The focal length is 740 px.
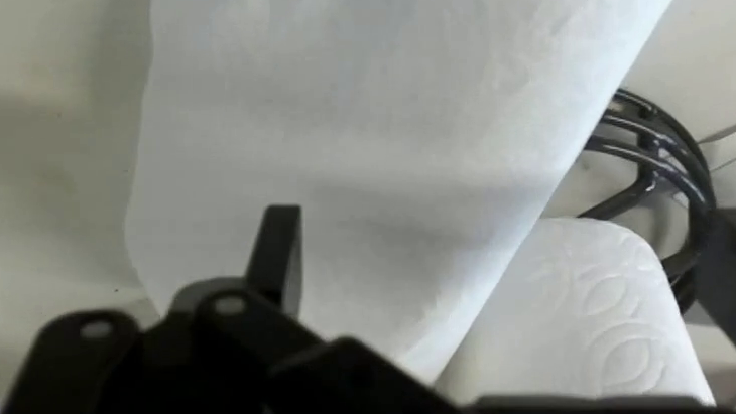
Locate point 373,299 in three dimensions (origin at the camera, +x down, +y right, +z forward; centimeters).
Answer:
(2.7, 0.2, 21.8)

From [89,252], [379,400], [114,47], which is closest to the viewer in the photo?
[379,400]

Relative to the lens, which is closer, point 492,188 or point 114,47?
point 492,188

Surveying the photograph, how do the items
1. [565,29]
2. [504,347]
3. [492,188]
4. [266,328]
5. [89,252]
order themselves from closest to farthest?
[266,328], [565,29], [492,188], [504,347], [89,252]

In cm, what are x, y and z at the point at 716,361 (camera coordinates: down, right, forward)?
(8.4, 18.9, 41.1)

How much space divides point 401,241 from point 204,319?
0.098 meters

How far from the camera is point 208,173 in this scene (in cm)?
22.3

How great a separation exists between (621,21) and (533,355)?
0.124 m

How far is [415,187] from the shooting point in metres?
0.194

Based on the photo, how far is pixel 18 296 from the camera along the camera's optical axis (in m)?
0.381

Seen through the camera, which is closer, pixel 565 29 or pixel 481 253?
pixel 565 29

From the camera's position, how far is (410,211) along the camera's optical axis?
19.9cm

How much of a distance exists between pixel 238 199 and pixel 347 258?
1.48 inches

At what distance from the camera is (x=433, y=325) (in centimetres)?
22.0

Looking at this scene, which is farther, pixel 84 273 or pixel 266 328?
pixel 84 273

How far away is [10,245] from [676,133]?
307 mm

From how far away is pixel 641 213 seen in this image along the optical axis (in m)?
0.335

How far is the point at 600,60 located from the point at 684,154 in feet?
0.491

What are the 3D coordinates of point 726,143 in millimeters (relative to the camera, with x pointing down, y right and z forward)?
(-27, 151, 313)

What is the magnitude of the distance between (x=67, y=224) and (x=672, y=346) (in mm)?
264

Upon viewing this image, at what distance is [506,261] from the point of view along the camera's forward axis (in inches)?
8.23

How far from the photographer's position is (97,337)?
0.107 meters

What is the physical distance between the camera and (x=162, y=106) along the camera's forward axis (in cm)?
22.4
